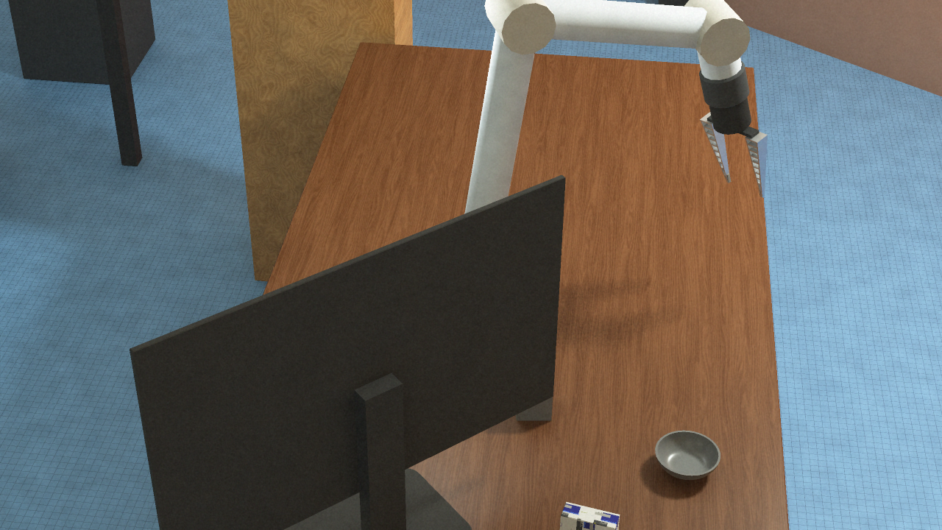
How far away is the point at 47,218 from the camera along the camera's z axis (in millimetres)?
3798

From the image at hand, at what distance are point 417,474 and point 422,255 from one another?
0.43 m

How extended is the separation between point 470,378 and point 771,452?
0.49m

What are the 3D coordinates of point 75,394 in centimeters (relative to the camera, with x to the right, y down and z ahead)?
(-88.2, 28.8, 324.6)

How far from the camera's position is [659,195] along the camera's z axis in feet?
8.70

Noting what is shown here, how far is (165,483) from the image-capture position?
167.6 cm

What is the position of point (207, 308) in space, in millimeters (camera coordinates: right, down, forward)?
(-634, 103, 3501)

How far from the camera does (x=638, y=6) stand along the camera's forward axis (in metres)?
2.09

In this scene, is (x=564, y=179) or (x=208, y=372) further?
(x=564, y=179)

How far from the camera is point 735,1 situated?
4.71m

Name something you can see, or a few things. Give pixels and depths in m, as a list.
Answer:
- bowl [687, 454]: 2.100 m

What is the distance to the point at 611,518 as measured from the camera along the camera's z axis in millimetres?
1894

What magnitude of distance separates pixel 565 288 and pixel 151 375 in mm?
984

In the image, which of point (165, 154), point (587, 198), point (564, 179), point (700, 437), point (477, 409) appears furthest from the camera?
point (165, 154)

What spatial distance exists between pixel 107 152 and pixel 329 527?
7.707ft

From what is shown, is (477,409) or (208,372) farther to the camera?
(477,409)

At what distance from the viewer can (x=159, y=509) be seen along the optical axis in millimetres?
1690

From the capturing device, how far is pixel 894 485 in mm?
3039
